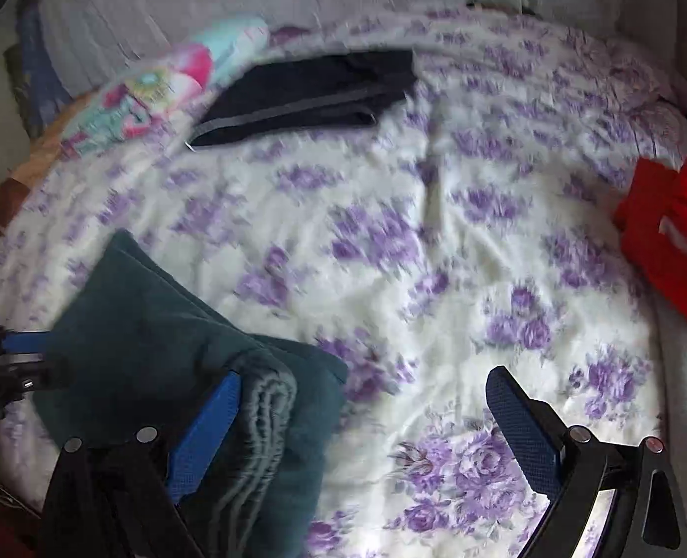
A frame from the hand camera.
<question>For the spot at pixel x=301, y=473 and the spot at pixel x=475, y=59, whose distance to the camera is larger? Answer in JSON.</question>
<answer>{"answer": "spot at pixel x=475, y=59"}</answer>
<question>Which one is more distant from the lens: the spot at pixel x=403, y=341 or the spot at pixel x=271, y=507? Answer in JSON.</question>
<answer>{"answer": "spot at pixel x=403, y=341"}</answer>
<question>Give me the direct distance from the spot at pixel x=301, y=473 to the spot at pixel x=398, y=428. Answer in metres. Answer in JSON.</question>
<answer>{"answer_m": 0.05}</answer>
